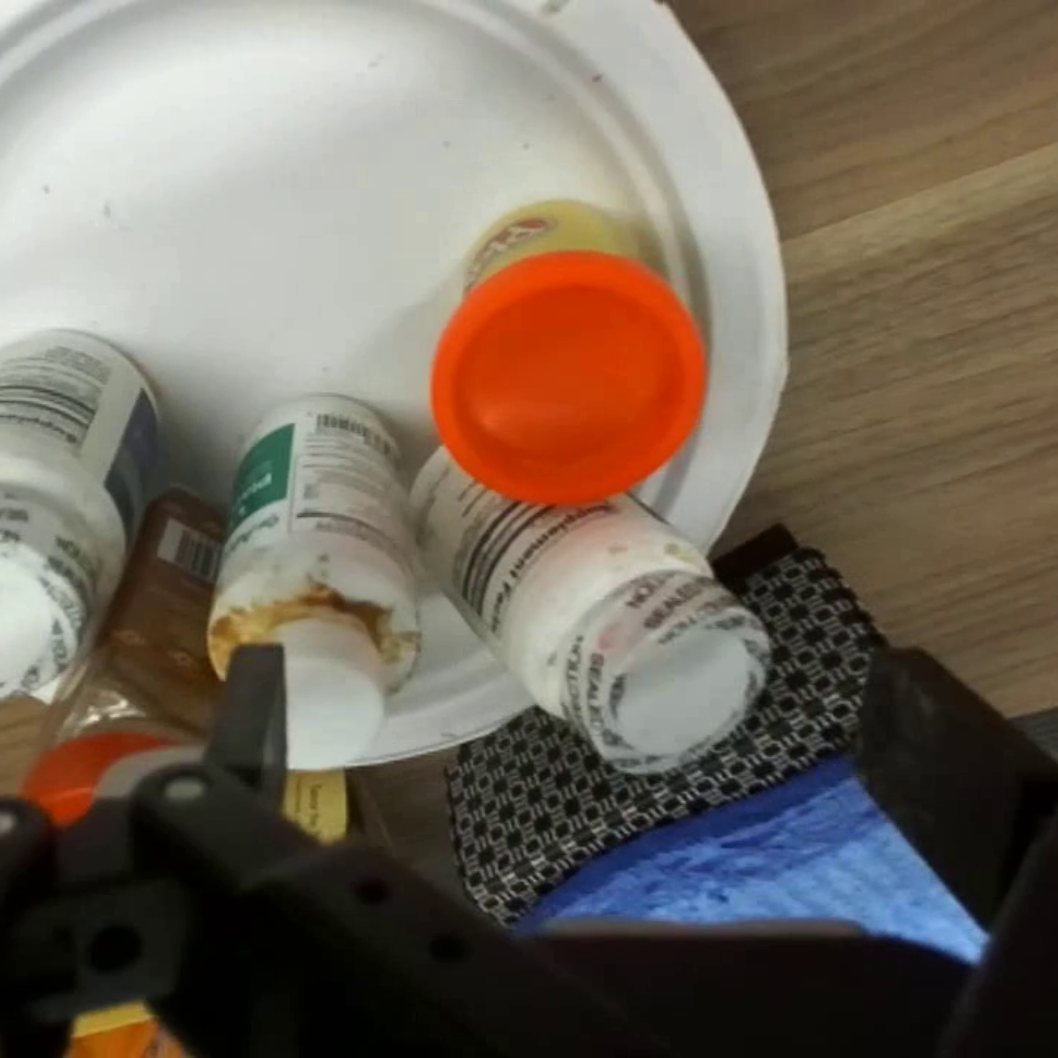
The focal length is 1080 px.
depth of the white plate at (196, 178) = 23.4 centimetres
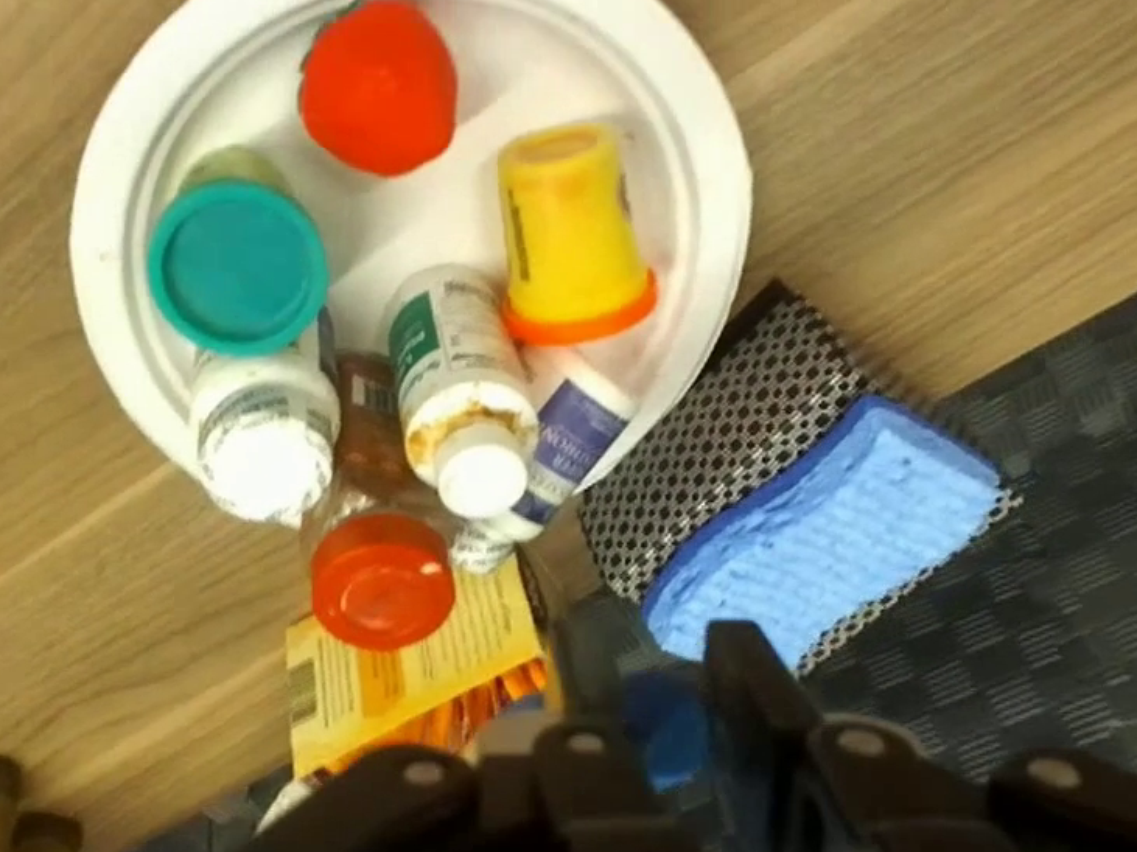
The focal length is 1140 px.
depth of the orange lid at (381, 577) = 34.3 centimetres
